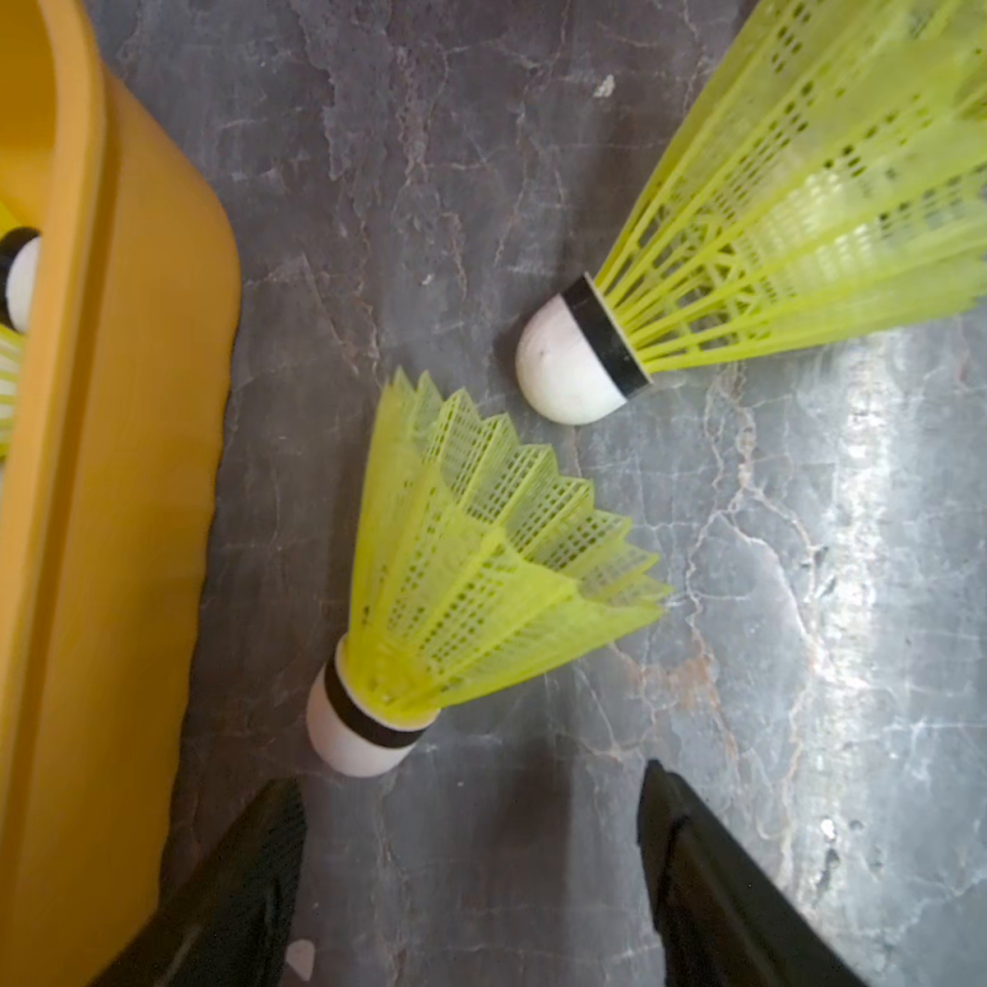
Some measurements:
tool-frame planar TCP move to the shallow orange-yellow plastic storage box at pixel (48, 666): 3 in left and 1 in up
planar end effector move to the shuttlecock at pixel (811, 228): 2 in right and 3 in up
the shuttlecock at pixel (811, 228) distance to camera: 4 in
